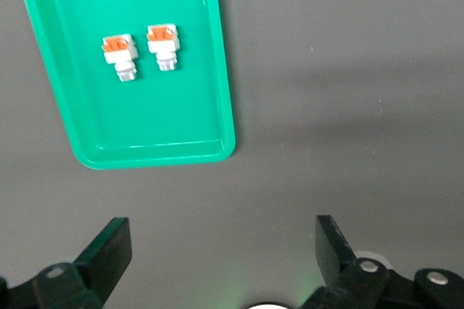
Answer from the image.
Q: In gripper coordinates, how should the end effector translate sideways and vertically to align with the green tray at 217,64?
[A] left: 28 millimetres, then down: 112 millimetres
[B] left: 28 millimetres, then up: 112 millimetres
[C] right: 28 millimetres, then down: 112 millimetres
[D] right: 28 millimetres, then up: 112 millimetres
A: B
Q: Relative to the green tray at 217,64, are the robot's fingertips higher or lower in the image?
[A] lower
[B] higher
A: A
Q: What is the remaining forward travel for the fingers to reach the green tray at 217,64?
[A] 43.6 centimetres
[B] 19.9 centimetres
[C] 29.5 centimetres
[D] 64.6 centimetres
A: C
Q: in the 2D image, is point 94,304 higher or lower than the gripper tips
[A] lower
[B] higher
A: A
